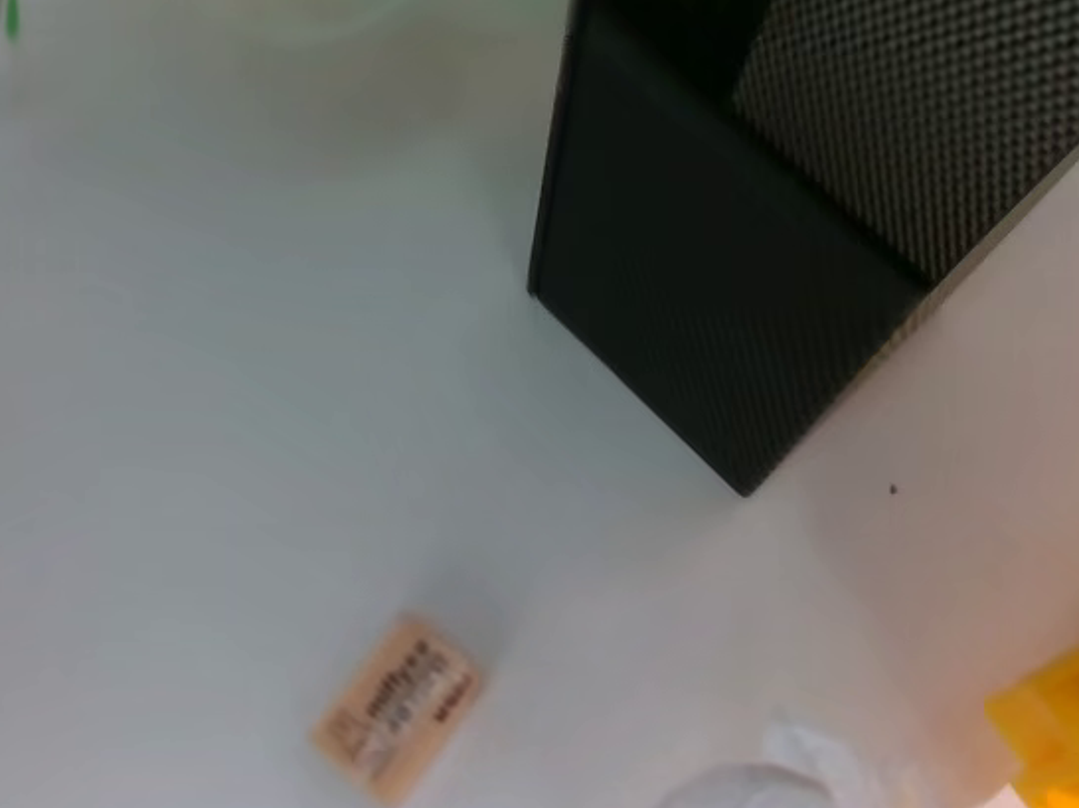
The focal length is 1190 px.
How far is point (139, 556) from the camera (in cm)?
25.8
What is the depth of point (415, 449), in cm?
26.9
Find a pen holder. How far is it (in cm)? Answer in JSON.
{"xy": [775, 261], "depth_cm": 19.0}
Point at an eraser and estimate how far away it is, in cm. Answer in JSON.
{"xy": [402, 714], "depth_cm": 23.8}
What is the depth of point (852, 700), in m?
0.253
